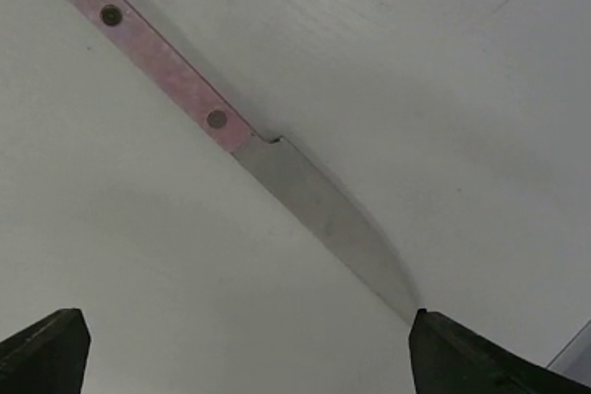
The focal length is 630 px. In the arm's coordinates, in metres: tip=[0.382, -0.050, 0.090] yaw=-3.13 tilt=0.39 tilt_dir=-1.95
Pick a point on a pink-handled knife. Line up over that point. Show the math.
Pink-handled knife: at (125, 26)
Going straight down, the gripper lands at: (210, 182)
Error right in the image ≈ -0.024 m
Error up in the image ≈ 0.055 m
Image right, in the arm's axes = (cos(yaw), sin(yaw)) = (cos(-3.13), sin(-3.13)) = (-1.000, -0.012)
Image up, in the arm's axes = (-sin(yaw), cos(yaw)) = (0.012, -1.000)
Move = error right × image right + error up × image up = -0.024 × (-1.000, -0.012) + 0.055 × (0.012, -1.000) = (0.025, -0.055) m
Target = tip + move = (0.382, -0.050) + (0.025, -0.055) = (0.407, -0.105) m
Distance to move = √(0.025² + (-0.055)²) = 0.060 m
Already lined up (within 0.02 m)? 0.060 ≥ 0.02, so no
